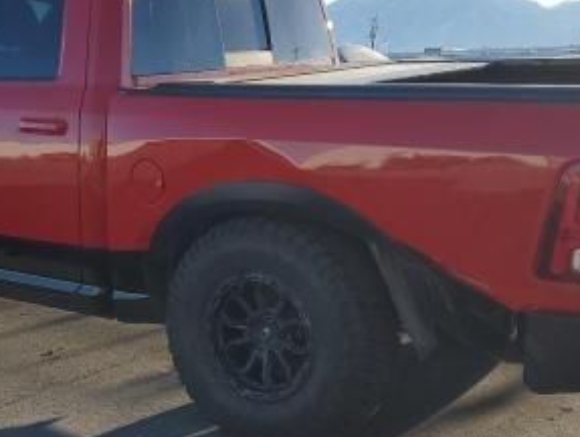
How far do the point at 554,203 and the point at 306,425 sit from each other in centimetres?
123

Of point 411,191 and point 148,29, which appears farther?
point 148,29

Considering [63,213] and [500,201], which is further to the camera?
[63,213]

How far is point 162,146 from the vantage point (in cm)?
364

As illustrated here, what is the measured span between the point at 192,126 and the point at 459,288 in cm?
115

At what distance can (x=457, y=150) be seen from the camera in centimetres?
308

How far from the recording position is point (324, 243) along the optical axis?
3451mm

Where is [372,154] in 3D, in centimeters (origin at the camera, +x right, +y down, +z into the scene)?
(28, -22, 324)

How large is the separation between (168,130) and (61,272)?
0.89m

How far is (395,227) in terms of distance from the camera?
3.25 meters

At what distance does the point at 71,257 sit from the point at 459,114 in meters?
1.81

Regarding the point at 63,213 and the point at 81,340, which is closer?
the point at 63,213

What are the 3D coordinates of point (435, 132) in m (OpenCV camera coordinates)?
(0.46, -0.28, 3.12)

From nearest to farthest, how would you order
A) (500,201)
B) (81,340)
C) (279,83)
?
(500,201)
(279,83)
(81,340)

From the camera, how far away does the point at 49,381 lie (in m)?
4.36

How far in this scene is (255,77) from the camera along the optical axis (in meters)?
4.52

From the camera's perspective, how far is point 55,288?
13.3 feet

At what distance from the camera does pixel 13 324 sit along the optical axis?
5296 mm

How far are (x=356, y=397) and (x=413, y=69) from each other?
2.11 metres

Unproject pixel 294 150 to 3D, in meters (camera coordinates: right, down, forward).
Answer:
(0.01, -0.24, 3.39)

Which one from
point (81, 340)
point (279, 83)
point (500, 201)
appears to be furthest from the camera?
point (81, 340)

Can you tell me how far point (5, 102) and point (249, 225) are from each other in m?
1.31

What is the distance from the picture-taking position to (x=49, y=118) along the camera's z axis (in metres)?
3.90
